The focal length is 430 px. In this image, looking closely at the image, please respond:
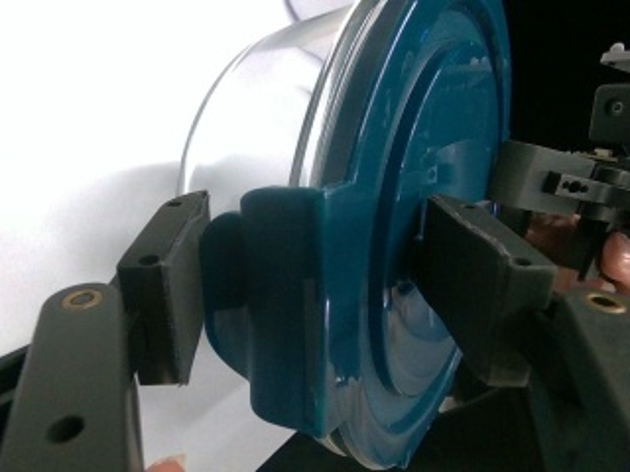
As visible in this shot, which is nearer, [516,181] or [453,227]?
[453,227]

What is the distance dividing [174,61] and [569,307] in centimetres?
18.7

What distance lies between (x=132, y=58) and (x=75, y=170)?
2.41 inches

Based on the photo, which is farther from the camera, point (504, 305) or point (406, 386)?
point (406, 386)

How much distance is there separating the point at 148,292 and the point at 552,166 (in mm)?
150

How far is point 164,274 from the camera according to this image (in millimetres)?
73

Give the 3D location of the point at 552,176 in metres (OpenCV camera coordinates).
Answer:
(0.088, -0.022, 0.163)

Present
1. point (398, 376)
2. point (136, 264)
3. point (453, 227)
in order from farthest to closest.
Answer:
point (398, 376) > point (453, 227) > point (136, 264)

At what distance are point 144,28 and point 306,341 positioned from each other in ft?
0.546

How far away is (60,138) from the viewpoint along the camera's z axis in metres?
0.142

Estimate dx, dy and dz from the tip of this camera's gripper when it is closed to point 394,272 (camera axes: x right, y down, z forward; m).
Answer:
(0.022, 0.014, 0.000)

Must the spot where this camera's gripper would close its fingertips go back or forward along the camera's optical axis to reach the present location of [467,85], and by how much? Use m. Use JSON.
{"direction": "forward", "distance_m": 0.034}

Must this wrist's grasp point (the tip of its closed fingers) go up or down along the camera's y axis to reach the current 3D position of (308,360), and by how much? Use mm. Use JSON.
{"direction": "down", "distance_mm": 31}

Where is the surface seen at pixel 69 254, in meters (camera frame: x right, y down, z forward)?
(-0.080, 0.006, 0.135)

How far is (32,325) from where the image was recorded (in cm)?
12.1

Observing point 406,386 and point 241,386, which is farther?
point 241,386

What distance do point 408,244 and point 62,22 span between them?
150 mm

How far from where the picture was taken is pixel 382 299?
0.341ft

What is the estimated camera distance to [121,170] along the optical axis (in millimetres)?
158

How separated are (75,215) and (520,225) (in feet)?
0.656

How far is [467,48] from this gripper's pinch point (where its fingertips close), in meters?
0.077

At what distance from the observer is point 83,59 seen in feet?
0.513

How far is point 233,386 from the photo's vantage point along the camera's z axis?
176 mm

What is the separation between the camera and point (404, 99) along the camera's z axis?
0.331 ft

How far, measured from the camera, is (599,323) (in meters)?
0.065

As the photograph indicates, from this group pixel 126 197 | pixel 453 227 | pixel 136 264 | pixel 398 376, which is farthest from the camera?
pixel 126 197

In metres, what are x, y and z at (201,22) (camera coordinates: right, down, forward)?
(-0.059, -0.110, 0.216)
